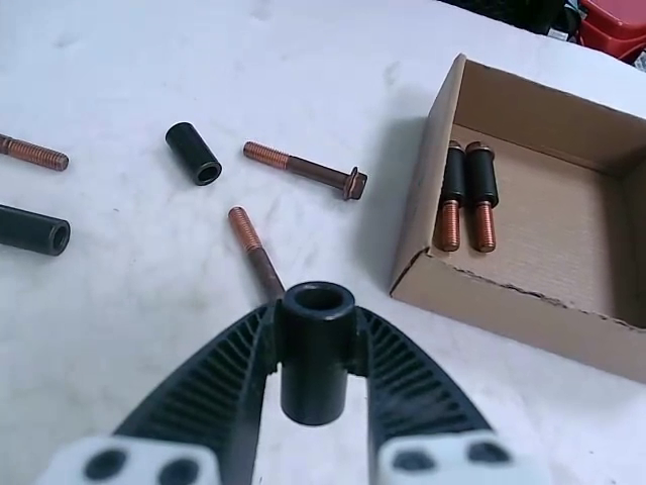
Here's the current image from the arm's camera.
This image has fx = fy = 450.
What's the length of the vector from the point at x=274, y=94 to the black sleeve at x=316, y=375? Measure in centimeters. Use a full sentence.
Between the point at x=274, y=94 and the black sleeve at x=316, y=375, the distance is 22.6 cm.
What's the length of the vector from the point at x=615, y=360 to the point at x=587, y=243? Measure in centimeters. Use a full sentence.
Between the point at x=615, y=360 and the point at x=587, y=243, the distance is 8.4 cm.
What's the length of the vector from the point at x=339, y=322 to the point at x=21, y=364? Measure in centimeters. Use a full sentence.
Between the point at x=339, y=322 and the point at x=21, y=364, the distance is 15.3 cm.
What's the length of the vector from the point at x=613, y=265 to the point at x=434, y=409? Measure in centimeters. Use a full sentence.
Between the point at x=613, y=265 and the point at x=434, y=409, the distance is 25.0 cm.
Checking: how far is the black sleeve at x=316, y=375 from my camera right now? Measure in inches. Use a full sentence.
From where the picture was taken, the black sleeve at x=316, y=375 is about 5.1 in away.
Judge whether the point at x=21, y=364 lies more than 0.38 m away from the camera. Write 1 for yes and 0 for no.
0
